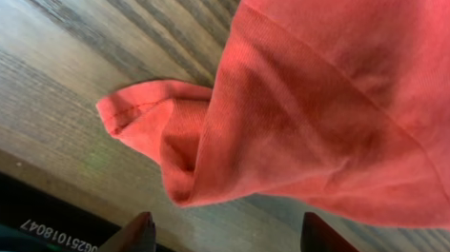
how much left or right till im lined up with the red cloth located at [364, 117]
2.1 in to the right
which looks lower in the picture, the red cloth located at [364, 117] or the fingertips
the fingertips
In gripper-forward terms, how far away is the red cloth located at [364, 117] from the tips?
about 1.4 in
